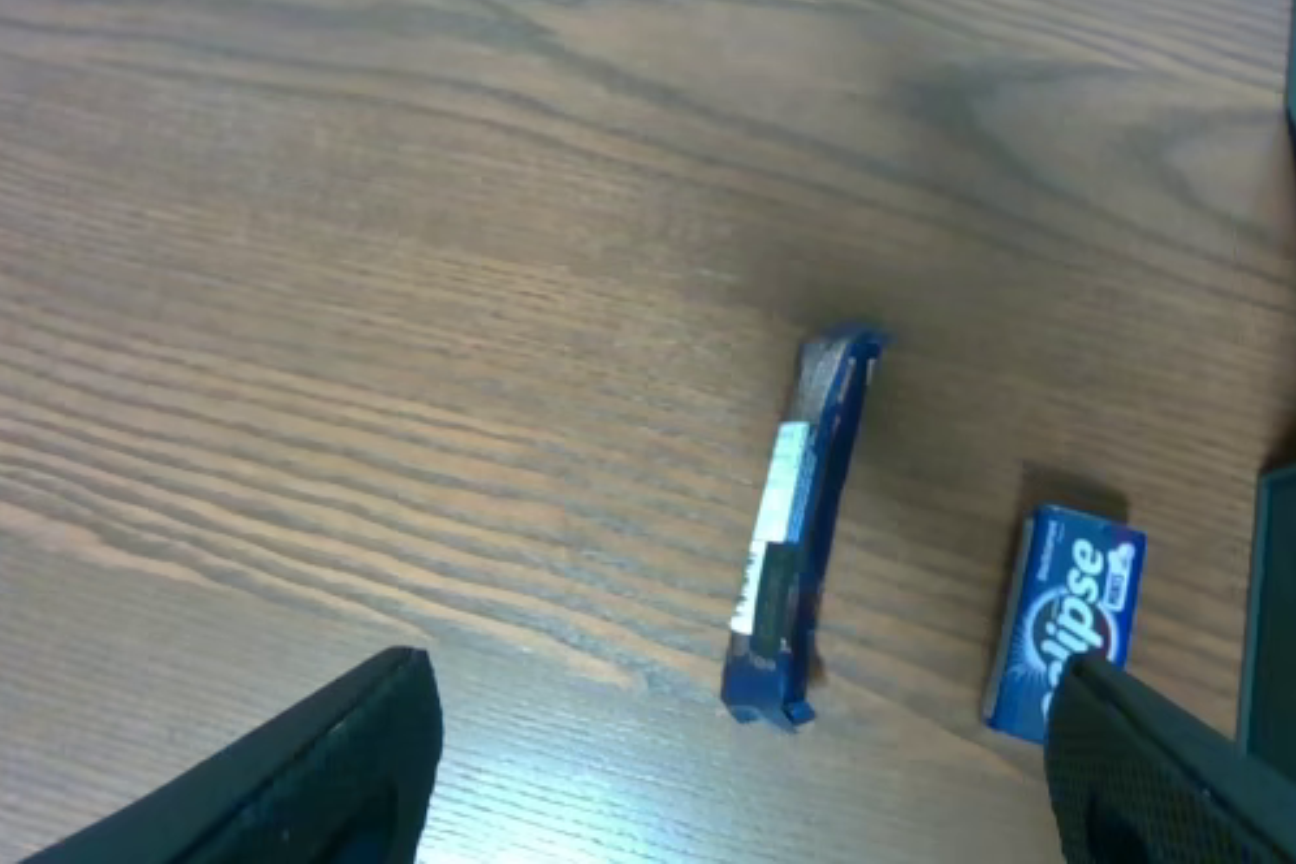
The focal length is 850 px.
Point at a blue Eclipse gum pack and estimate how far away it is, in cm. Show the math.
Pixel: (1065, 625)
Endpoints: (1040, 742), (1092, 516)
Span in pixels = √((1092 − 1040)² + (742 − 516)²) = 232 px
True span ≈ 7.6 cm
Depth = focal length × true span / span in pixels = 850 × 7.6 / 232 = 27.8 cm
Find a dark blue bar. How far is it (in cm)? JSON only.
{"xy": [797, 526], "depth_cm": 27.5}
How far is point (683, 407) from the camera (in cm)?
31.7
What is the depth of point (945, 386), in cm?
32.1
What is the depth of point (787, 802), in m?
0.28
